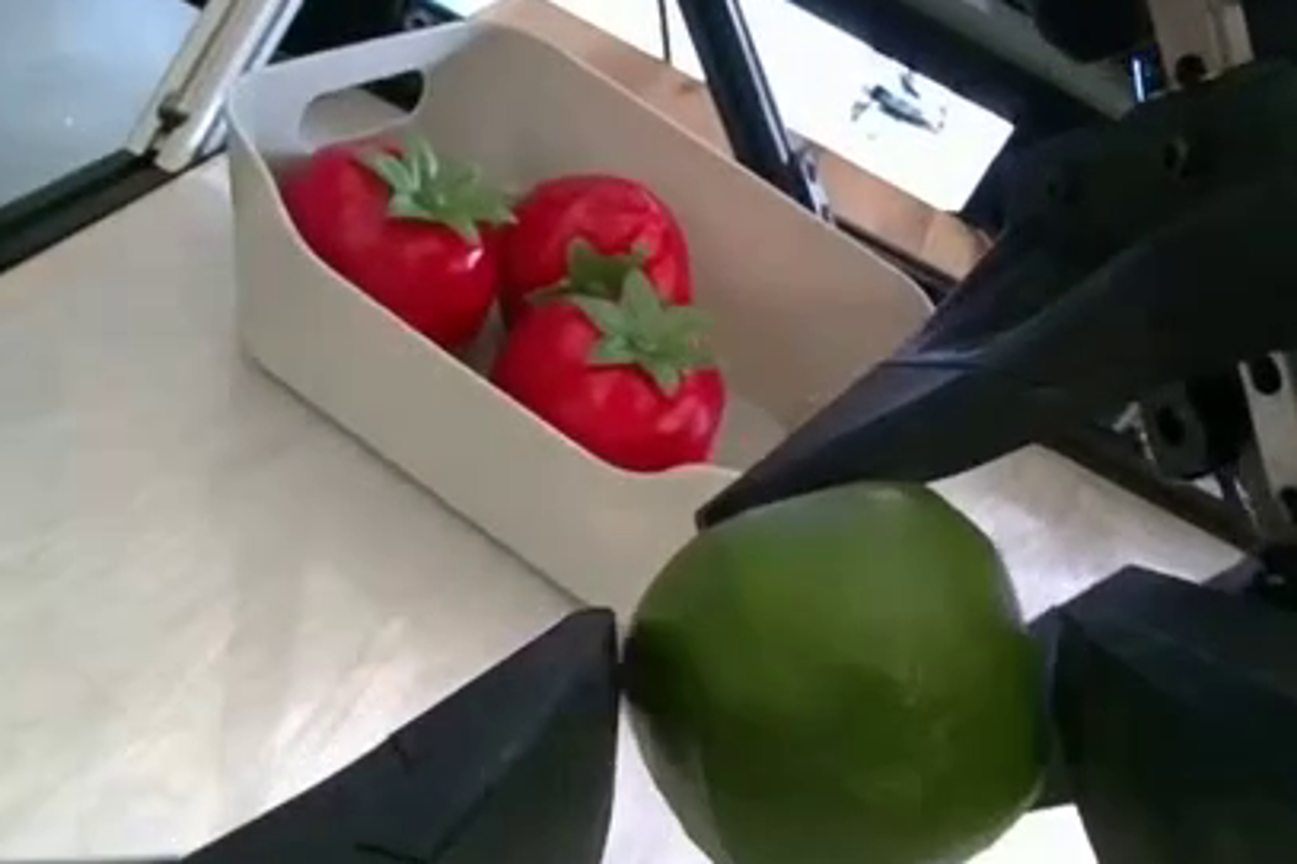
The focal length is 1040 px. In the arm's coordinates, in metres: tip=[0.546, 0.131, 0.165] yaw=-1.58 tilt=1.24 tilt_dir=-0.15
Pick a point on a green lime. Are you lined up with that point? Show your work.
Green lime: at (836, 661)
Spot straight below the gripper: (855, 651)
Offset right in the picture ≈ -0.008 m
Offset up in the picture ≈ -0.011 m
Picture right, in the arm's axes = (cos(yaw), sin(yaw)) = (cos(-1.58), sin(-1.58)) = (-0.009, -1.000)
Picture up, in the arm's axes = (-sin(yaw), cos(yaw)) = (1.000, -0.009)
Move = offset right * picture right + offset up * picture up = -0.008 * (-0.009, -1.000) + (-0.011) * (1.000, -0.009) = (-0.011, 0.008) m
New position = tip + move = (0.546, 0.131) + (-0.011, 0.008) = (0.535, 0.139) m
Distance to move = sqrt((-0.011)^2 + 0.008^2) = 0.014 m
Lined up (within 0.02 m)? 0.014 < 0.02, so yes
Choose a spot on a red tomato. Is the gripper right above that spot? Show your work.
Red tomato: at (390, 205)
Spot straight below the gripper: (855, 651)
Offset right in the picture ≈ -0.089 m
Offset up in the picture ≈ 0.208 m
Picture right, in the arm's axes = (cos(yaw), sin(yaw)) = (cos(-1.58), sin(-1.58)) = (-0.009, -1.000)
Picture up, in the arm's axes = (-sin(yaw), cos(yaw)) = (1.000, -0.009)
Move = offset right * picture right + offset up * picture up = -0.089 * (-0.009, -1.000) + 0.208 * (1.000, -0.009) = (0.209, 0.087) m
New position = tip + move = (0.546, 0.131) + (0.209, 0.087) = (0.755, 0.218) m
Distance to move = sqrt(0.209^2 + 0.087^2) = 0.226 m
Lined up (within 0.02 m)? 0.226 >= 0.02, so no
